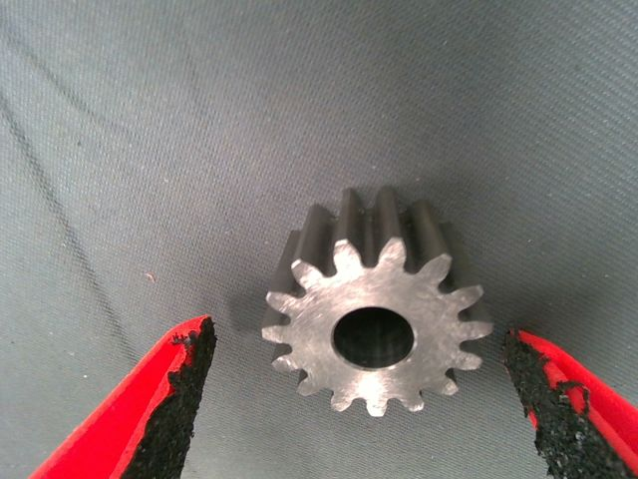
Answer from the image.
- Tell me if the point at <249, 26> is farther away than the point at <58, 247>.
= Nope
- What depth does the camera see the point at <608, 413> at, in millimeters? A rough figure will do. Number only.
= 66
- Which is more close to camera, the point at <488, 326> or the point at <198, 305>?
= point at <488, 326>
- Please tell me the depth of the point at <265, 287> as seen from the camera. I need it in millimeters. A rough figure will do. Number only.
= 101
- how far the point at <265, 287> from the point at <58, 247>
I need it in millimeters. A rough figure will do. Number only.
= 55
- What's the z-distance of the point at <113, 346> from the camera, in millimeters? A rough figure will do. Number only.
= 115
